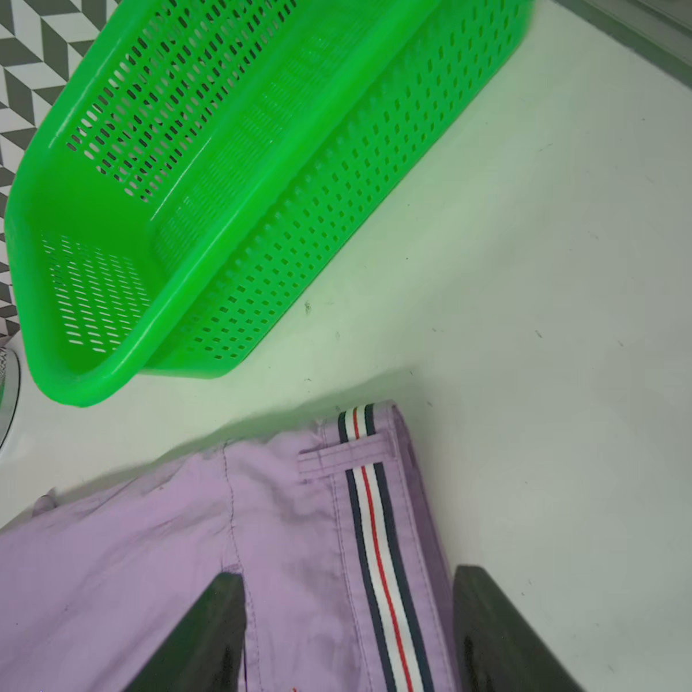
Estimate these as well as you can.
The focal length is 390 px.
How much left-right adjustment before the fingers are lined up with the cloth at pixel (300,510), in centimeters?
Left 0.9 cm.
The green basket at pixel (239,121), relative to the gripper: left side or right side?
Left.
how far in front of the tool tip is the green basket, along the approach
I need it in centimeters.
Roughly 32.2 cm.
I need the approach-axis distance from the fingertips to the cloth. I need it in centimeters.
Roughly 8.8 cm.
wrist cam: the green basket above or below the jaws' center line, how far
I need it in centimeters.
Up 10.7 cm.
